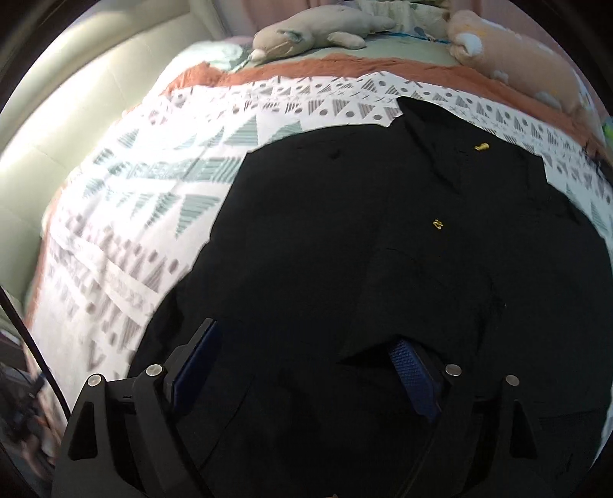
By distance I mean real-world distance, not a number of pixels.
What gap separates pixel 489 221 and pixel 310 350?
0.556 ft

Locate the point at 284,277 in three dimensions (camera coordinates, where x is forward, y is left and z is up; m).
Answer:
(0.170, 0.014, -0.013)

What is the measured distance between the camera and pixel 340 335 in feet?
0.475

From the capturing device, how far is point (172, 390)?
61mm

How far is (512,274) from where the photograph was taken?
127 millimetres

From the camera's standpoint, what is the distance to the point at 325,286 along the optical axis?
16.1 centimetres

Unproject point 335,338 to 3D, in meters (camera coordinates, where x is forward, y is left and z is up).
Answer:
(0.145, -0.020, -0.049)

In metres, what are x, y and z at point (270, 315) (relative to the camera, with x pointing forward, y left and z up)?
(0.160, 0.022, -0.037)

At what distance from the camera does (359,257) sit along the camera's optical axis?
0.166 metres

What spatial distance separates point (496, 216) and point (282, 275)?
0.182 meters

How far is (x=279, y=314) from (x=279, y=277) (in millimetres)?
27

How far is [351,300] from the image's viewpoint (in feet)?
0.501

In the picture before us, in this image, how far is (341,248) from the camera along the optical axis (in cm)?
17.1

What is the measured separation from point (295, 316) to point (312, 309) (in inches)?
0.47

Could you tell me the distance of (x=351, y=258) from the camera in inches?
6.55

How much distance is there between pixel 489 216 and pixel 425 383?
0.522 feet

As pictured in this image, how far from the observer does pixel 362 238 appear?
0.172 metres

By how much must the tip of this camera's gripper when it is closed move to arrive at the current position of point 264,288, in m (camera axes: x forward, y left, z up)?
(0.040, 0.029, 0.016)

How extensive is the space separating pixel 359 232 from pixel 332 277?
4.0 cm
